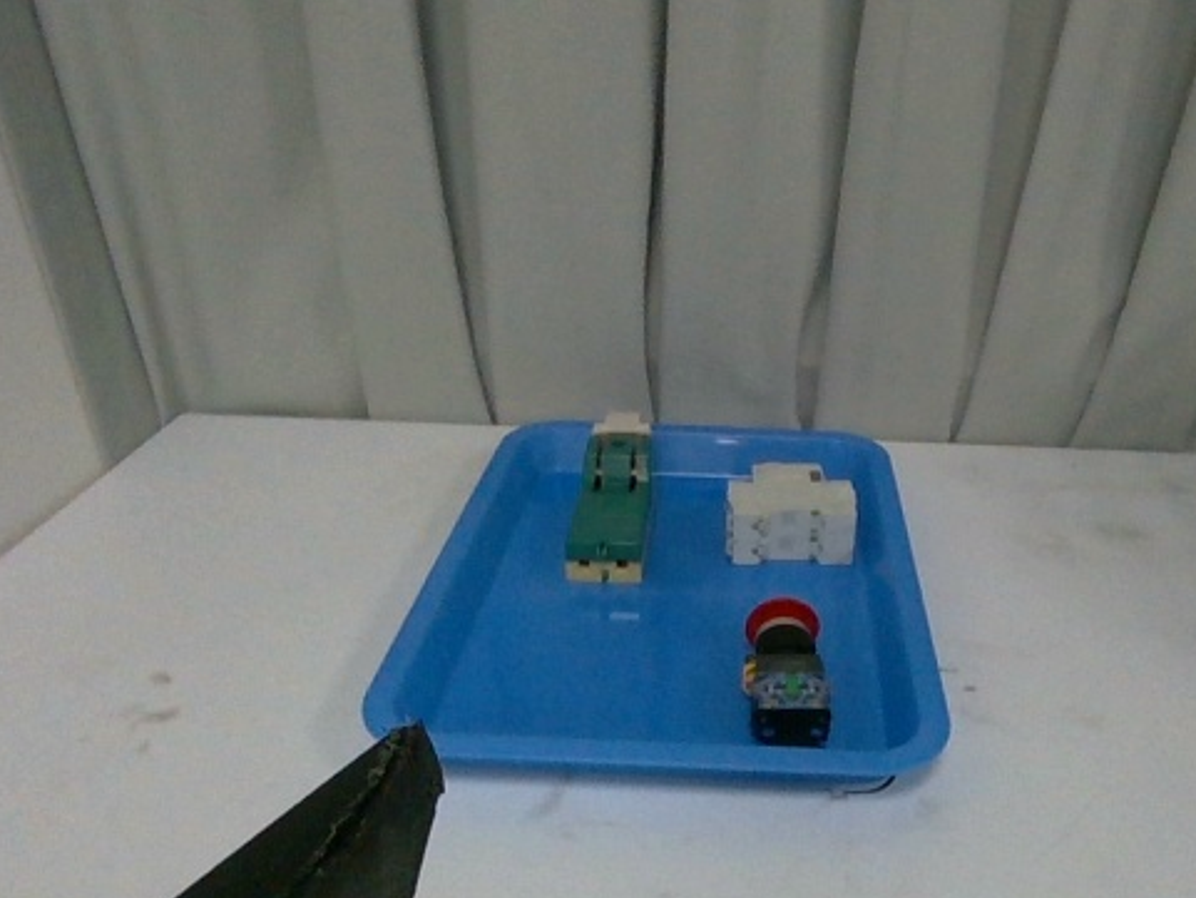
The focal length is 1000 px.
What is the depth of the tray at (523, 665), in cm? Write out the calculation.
Real span ≈ 26.1 cm
Opposite edges: (425, 588), (924, 613)
Span in the image = sqrt((924 - 425)^2 + (613 - 588)^2) = 500 px
Depth = focal length * real span / span in the image = 1000 * 26.1 / 500 = 52.2 cm
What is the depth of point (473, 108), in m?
0.611
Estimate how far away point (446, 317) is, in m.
0.692
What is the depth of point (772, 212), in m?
0.639
